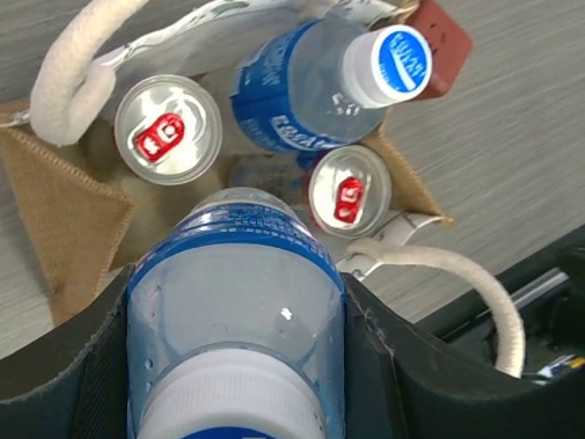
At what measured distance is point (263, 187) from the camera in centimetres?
33.8

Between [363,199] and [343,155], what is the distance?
0.089 feet

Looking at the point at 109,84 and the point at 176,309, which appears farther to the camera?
the point at 109,84

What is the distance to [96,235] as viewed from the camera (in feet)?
0.81

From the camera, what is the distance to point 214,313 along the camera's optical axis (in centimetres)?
10.5

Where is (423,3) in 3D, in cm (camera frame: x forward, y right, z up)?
(40.1, 9.7, 16.1)

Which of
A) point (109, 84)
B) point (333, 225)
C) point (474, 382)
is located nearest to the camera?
point (474, 382)

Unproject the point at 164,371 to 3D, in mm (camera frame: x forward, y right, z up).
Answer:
(99, -24, -29)

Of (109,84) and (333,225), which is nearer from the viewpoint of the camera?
(109,84)

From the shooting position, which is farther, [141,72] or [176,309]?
[141,72]

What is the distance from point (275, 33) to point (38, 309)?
23.7cm

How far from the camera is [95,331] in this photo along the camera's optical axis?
3.65 inches

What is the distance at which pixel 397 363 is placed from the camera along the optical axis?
82 millimetres

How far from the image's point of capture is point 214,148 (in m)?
0.26

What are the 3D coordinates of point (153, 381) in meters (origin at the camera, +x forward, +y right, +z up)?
(0.104, -0.028, -0.032)

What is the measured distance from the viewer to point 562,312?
55.7 centimetres

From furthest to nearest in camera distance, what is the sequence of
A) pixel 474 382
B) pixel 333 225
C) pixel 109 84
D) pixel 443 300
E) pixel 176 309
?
pixel 443 300
pixel 333 225
pixel 109 84
pixel 176 309
pixel 474 382

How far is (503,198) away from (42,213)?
1.383 ft

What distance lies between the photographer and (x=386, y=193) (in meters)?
0.30

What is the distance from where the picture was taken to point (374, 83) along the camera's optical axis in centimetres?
21.0

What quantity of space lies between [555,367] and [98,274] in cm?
51.1

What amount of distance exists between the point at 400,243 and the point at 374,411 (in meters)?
0.20

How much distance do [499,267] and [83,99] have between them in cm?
46.1
